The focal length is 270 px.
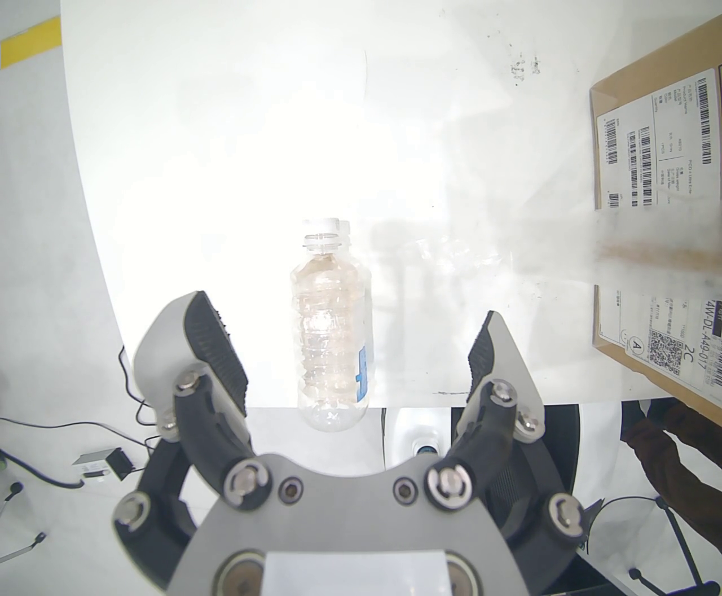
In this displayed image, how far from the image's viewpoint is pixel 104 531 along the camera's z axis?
49.47 inches

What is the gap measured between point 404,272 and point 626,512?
1854 millimetres

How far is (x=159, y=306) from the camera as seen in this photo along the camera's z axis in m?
0.28

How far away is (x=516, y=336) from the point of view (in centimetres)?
26.4

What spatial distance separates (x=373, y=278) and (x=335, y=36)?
0.667ft

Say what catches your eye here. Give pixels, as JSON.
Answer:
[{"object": "clear plastic bottle", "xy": [333, 333]}]

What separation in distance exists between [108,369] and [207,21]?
125.7cm

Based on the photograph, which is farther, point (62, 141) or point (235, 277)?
point (62, 141)

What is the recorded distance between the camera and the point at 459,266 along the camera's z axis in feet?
0.81

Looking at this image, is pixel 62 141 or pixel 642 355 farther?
pixel 62 141

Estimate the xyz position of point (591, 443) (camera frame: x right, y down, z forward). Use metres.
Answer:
(0.586, 0.340, 0.609)

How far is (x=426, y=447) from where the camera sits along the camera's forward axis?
627 mm

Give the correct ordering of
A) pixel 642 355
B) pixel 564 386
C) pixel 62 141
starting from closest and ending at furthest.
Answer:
pixel 642 355
pixel 564 386
pixel 62 141

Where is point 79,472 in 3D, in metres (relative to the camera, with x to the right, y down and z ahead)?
(-1.226, 0.770, 1.105)

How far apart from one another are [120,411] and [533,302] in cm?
144.8

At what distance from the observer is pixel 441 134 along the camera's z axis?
0.22 meters

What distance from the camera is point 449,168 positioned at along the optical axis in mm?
228

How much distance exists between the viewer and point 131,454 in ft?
3.63
